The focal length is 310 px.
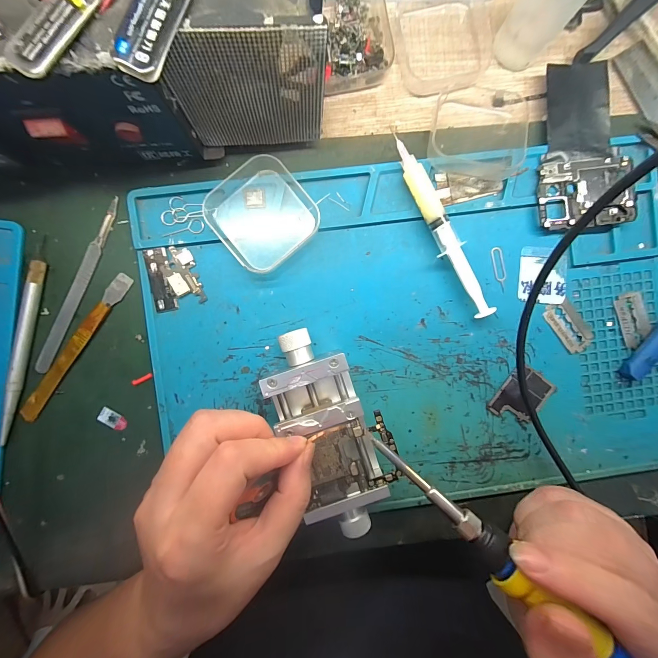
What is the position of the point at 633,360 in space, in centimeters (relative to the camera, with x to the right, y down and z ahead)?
(22.0, 2.3, 22.2)

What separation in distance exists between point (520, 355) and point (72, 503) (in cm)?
32.6

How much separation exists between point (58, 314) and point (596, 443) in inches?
15.82

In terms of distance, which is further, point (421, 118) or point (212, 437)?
point (421, 118)

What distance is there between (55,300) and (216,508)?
0.191 m

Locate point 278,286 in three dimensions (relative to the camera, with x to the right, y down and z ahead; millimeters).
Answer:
(-36, -30, 220)

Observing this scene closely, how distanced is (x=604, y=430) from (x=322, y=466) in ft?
0.704

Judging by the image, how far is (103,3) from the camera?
0.420 ft

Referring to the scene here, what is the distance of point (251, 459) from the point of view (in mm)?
148

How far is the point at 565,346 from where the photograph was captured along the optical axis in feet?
0.744

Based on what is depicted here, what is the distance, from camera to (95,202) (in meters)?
0.216

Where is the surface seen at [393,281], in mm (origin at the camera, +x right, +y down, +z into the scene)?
(47, -34, 224)

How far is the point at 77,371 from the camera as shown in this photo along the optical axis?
0.708ft

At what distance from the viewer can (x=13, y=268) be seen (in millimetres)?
210

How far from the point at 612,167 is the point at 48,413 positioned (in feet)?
1.431

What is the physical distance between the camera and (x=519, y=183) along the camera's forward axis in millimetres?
221

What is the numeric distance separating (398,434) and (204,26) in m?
0.249

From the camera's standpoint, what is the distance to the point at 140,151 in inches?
7.54

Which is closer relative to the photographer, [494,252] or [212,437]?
[212,437]

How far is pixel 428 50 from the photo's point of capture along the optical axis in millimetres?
223

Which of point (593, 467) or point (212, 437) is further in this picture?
point (593, 467)
